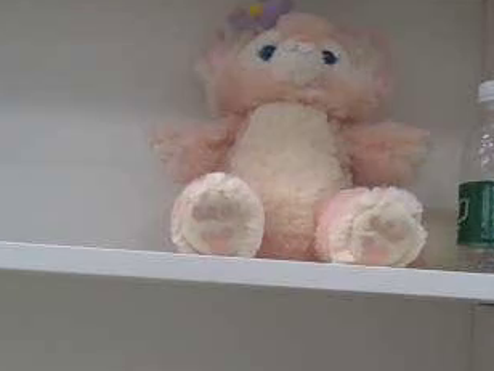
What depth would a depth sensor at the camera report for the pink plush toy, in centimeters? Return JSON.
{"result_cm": 53.7}
